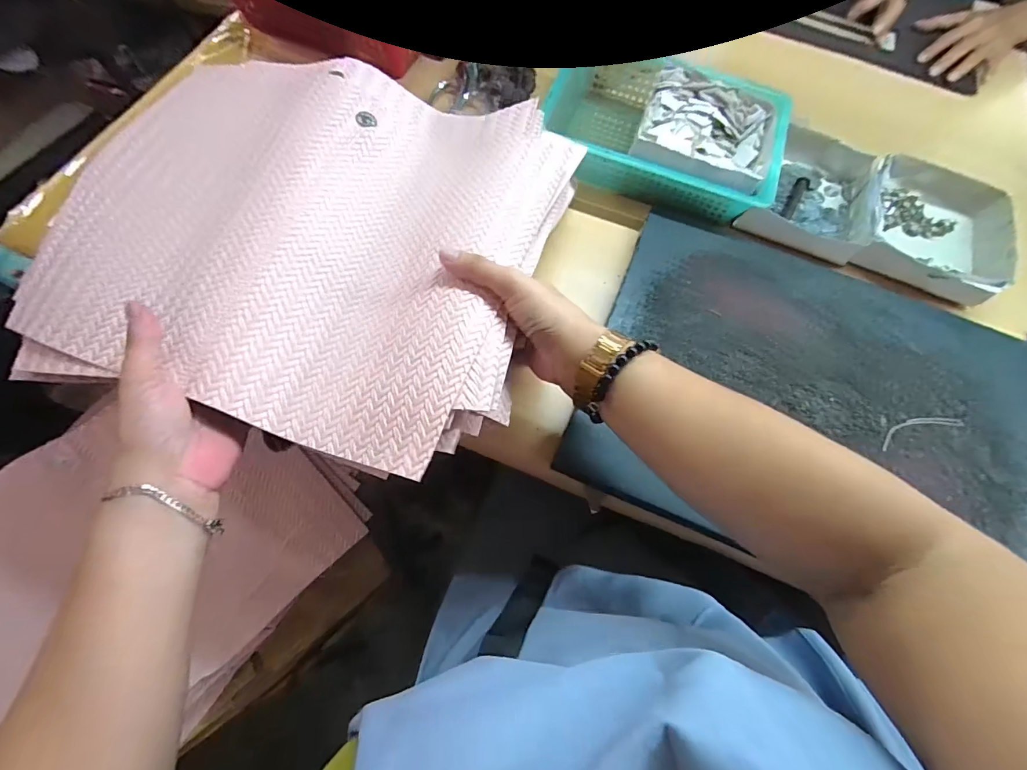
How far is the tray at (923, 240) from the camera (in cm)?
46.6
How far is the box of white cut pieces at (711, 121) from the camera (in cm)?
47.2
